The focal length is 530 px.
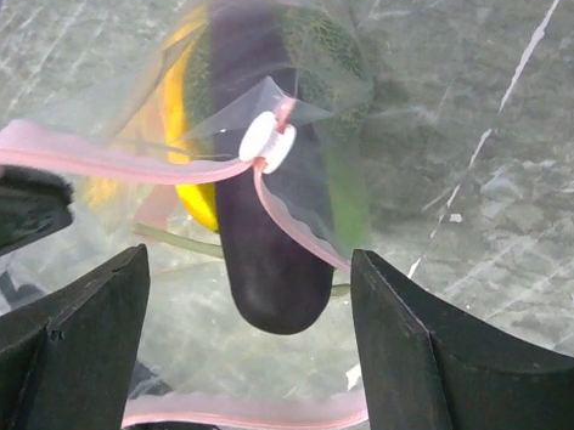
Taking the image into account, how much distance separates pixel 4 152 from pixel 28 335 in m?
0.080

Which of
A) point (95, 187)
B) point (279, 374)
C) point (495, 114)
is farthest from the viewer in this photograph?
point (95, 187)

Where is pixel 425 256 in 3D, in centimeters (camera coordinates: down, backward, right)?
(2.9, -37.4, 9.6)

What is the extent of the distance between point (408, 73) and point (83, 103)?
31.4 cm

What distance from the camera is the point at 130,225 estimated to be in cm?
48.6

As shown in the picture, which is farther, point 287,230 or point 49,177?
point 287,230

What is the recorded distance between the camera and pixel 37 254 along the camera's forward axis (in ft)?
1.787

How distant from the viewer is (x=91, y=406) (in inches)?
3.95

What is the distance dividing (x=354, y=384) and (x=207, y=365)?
13.3 centimetres

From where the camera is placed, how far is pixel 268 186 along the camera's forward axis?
196mm

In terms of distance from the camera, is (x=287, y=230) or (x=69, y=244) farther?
(x=69, y=244)

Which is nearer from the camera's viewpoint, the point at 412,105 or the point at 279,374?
the point at 412,105

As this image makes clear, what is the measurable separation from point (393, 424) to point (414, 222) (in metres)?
0.286

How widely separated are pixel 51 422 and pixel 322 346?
343mm

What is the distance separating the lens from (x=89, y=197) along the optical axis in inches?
19.85

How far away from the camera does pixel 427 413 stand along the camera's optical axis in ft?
0.254

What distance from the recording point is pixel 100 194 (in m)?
0.497

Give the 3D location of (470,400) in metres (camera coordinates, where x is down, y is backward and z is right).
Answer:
(0.021, -0.062, 0.021)

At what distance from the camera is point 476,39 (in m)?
0.349

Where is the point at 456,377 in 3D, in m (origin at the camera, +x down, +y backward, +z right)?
(0.020, -0.066, 0.021)

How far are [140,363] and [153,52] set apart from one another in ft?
0.939

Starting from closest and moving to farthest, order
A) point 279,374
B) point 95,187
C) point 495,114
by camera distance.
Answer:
point 495,114 → point 279,374 → point 95,187

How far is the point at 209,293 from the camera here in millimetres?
454
